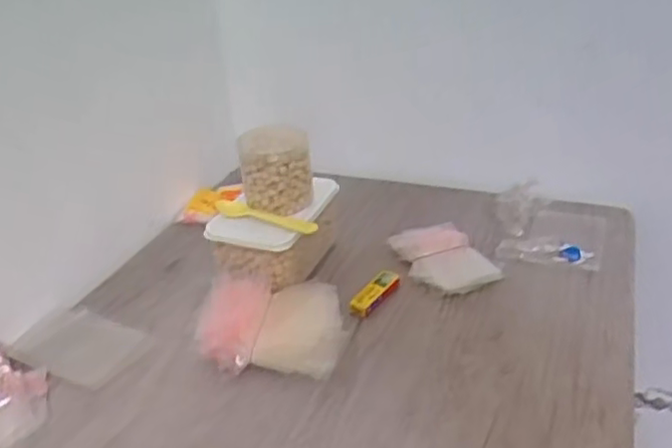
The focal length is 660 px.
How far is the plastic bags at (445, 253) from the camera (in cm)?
91.0
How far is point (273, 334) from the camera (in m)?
0.754
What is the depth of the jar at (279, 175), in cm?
91.4
